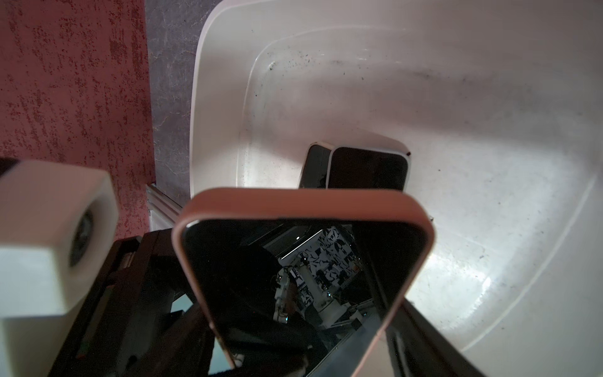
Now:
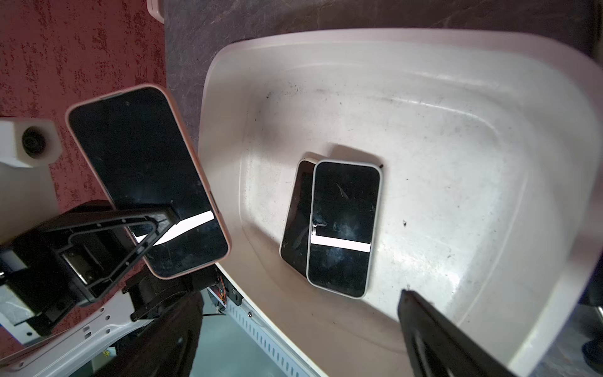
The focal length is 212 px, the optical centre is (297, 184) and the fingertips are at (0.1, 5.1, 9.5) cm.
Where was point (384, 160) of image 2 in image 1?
[412, 147]
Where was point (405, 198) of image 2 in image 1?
[435, 191]
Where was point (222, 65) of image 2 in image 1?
[218, 26]
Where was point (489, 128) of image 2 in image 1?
[550, 114]
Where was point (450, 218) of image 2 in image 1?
[488, 216]
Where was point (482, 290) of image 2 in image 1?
[523, 296]
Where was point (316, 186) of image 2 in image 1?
[330, 174]
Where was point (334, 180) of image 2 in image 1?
[352, 168]
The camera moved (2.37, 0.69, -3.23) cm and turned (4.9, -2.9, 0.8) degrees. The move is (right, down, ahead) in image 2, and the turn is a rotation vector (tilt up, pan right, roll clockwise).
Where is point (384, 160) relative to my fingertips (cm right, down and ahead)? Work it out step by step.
Same point in image 1: (412, 147)
Lens distortion: small
Corrected for the turn = (412, 147) rotated by (-4.9, 2.9, -0.8) degrees = (424, 163)
Parallax in x = 424 − 384 = 40 px
Pixels from centre = 424 − 297 = 127 px
Depth = (focal length × move right − pixels from centre × move ahead) ÷ parallax = (212 × 2.37 − 127 × (-3.23)) ÷ 40 = (502.44 − (-410.21)) ÷ 40 = 912.65 ÷ 40 = 22.8 cm
Right of the camera ≈ 9.3 cm
Down from the camera ≈ -2.4 cm
Offset = (right, down, depth) − fingertips = (9.3, -2.4, 22.8) − (0.1, 5.1, 9.5) = (9.2, -7.5, 13.3) cm
Between the fingers? no
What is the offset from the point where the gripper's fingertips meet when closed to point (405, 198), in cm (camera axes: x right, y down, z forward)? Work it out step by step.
Same point in image 1: (435, 191)
Lens distortion: small
Corrected for the turn = (435, 191) rotated by (-4.9, 2.9, -0.8) degrees = (452, 208)
Parallax in x = 452 − 405 = 47 px
Pixels from centre = 452 − 297 = 155 px
Depth = (focal length × move right − pixels from centre × move ahead) ÷ parallax = (212 × 2.37 − 155 × (-3.23)) ÷ 47 = (502.44 − (-500.65)) ÷ 47 = 1003.09 ÷ 47 = 21.3 cm
Right of the camera = (x − centre x) × depth ÷ focal length = (405 − 297) × 21.3 ÷ 212 = 10.9 cm
Down from the camera = (y − centre y) × depth ÷ focal length = (198 − 184) × 21.3 ÷ 212 = 1.4 cm
Offset = (right, down, depth) − fingertips = (10.9, 1.4, 21.3) − (0.1, 5.1, 9.5) = (10.8, -3.7, 11.8) cm
Between the fingers? no
